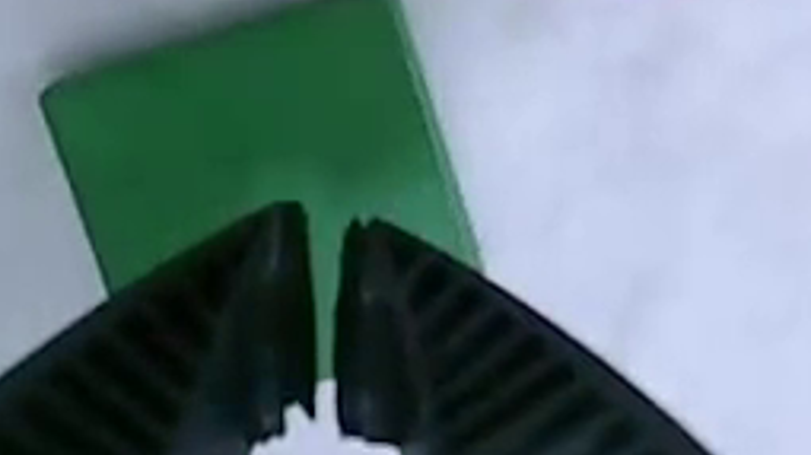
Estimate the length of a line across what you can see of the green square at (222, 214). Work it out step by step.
Physical size ≈ 3.5 cm
Edge pixels: (94, 256), (442, 145)
Size in the image = √((442 − 94)² + (256 − 145)²) = 365 px
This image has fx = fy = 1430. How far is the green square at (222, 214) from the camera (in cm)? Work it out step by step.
Depth = focal length × physical size / size in the image = 1430 × 3.5 / 365 = 13.7 cm
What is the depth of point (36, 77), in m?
0.139
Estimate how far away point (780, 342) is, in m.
0.145
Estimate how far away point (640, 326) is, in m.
0.144
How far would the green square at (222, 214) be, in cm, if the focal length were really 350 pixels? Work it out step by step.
Depth = focal length × physical size / size in the image = 350 × 3.5 / 365 = 3.4 cm
